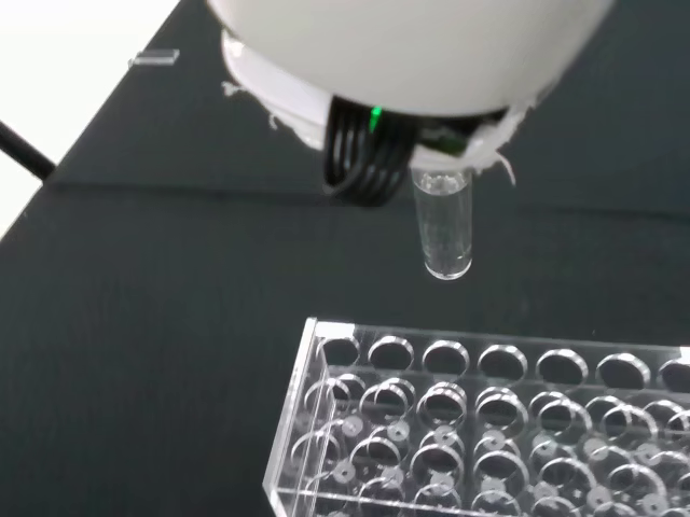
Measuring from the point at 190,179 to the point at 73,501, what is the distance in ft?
0.805

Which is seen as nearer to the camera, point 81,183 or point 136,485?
point 136,485

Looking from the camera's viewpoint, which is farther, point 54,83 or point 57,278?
point 54,83

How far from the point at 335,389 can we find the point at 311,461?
1.97 inches

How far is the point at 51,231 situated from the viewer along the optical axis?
46.8cm

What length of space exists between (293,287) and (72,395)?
0.458ft

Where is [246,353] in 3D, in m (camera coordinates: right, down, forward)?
(-0.059, 0.055, 0.380)

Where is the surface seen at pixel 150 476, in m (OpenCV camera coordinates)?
(-0.099, 0.110, 0.334)

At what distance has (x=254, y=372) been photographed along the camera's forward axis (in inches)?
14.61

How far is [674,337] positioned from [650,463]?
8.2 centimetres

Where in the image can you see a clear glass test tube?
[443,228]

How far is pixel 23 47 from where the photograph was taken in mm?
553

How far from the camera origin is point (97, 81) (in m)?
0.603

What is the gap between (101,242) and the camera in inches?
17.91

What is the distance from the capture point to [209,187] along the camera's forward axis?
0.485m

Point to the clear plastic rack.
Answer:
[485, 425]

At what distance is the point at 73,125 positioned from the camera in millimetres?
562

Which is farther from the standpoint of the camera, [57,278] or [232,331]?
[57,278]

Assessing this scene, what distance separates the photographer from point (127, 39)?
647 millimetres
